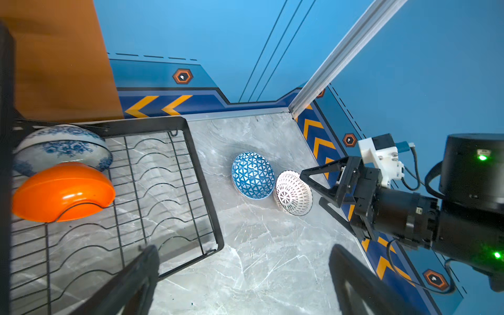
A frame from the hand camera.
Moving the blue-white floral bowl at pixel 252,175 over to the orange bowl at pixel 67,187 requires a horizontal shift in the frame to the left.
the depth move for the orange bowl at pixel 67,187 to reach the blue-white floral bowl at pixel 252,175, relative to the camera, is farther
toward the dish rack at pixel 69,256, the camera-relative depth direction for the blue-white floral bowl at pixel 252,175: closer
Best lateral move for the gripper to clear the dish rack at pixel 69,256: right.
